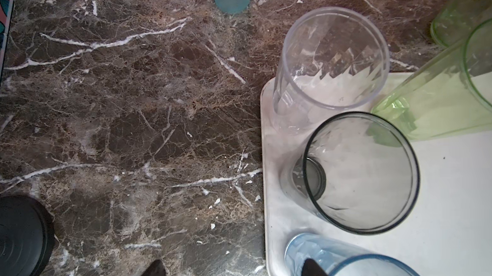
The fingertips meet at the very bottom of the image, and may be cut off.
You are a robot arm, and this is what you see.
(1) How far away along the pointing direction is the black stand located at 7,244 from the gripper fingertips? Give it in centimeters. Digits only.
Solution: 12.2
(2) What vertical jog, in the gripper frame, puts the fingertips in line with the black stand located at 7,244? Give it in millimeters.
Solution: 129 down
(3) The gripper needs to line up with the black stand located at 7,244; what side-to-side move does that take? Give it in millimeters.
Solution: 276 left
